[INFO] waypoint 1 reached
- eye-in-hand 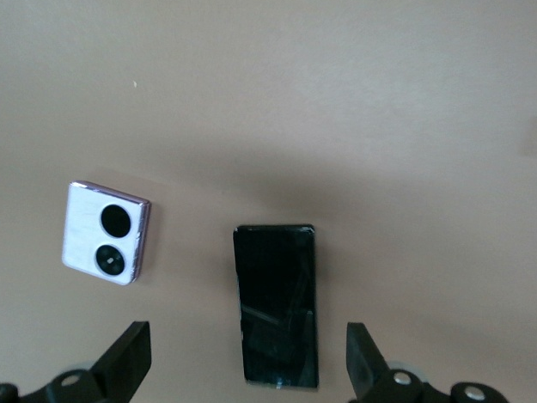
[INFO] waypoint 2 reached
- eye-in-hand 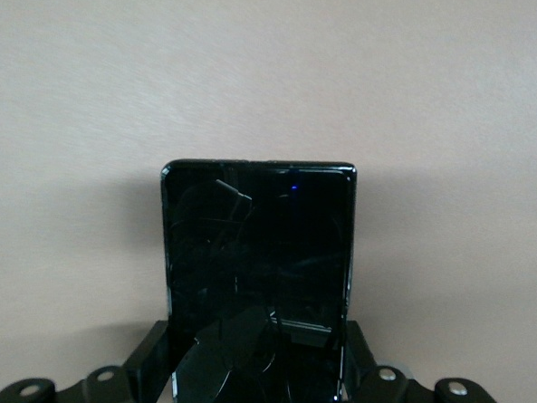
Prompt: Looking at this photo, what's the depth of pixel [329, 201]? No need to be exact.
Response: about 12 centimetres

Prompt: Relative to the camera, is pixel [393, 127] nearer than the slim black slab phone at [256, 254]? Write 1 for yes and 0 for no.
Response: 0

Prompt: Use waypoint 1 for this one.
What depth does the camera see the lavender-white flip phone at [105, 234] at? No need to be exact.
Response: about 31 centimetres

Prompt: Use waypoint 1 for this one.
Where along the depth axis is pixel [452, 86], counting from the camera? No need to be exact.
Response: about 25 centimetres

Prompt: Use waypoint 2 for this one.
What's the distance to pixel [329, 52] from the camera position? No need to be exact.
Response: about 16 centimetres

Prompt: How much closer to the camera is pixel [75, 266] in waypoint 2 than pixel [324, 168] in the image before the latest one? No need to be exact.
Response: 12 centimetres

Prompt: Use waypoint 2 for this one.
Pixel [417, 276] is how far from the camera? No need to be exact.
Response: about 17 centimetres

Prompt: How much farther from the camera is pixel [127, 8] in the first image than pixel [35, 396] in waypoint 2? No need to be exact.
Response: 17 centimetres

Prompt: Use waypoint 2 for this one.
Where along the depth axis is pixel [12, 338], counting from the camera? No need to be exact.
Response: about 16 centimetres

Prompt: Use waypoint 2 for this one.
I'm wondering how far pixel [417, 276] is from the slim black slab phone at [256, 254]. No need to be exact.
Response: about 9 centimetres

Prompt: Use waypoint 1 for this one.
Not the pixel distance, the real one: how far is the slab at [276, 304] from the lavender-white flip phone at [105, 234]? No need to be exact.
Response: about 17 centimetres

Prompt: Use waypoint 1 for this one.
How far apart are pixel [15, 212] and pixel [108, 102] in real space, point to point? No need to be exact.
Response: about 16 centimetres

